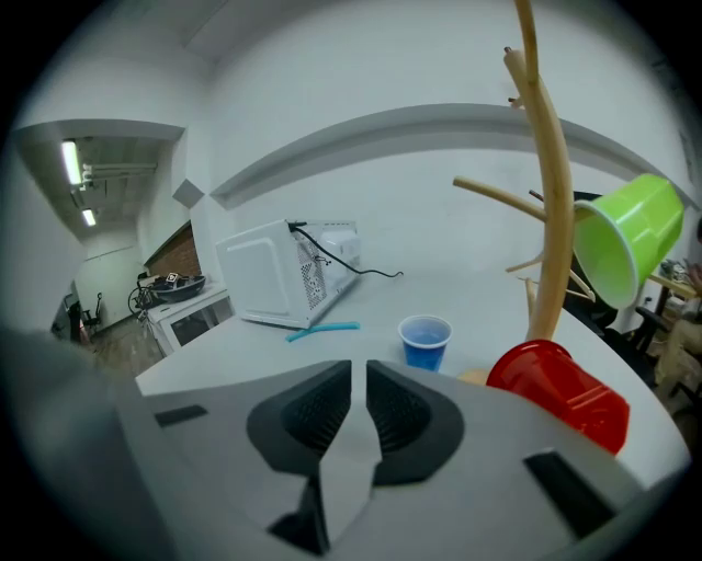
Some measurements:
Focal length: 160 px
> What's the distance to the point at <384, 201> from the camera position? A rough figure will do. Say it as you would aloud.
Seventy-eight centimetres.
> distance camera the point at <327, 341>
A rough figure will do. Say it as you would aloud.
Thirty-four centimetres.
> How far off is the point at <310, 184> from the point at <327, 341>? A rough figure will do. Say it as you would aloud.
Eighty-nine centimetres.
> In terms of distance from the camera, by what margin does the point at <318, 214> exceed the point at <215, 330>? A rough figure will do. Say it as you would aloud.
Fifty centimetres.
> I want the one farther from the camera, the point at <445, 184> or the point at <359, 172>.
The point at <359, 172>.
